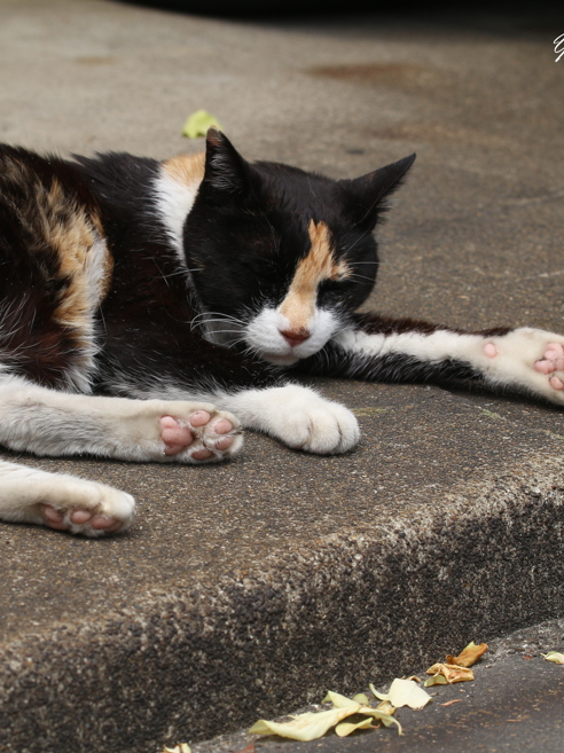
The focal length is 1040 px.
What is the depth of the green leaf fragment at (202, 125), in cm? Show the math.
Edge pixels: (182, 129), (223, 129)
Physical size ≈ 19.0 cm
Apparent size = 223 - 182 = 41 px
Depth = focal length * physical size / apparent size = 1040 * 19.0 / 41 = 482.0 cm
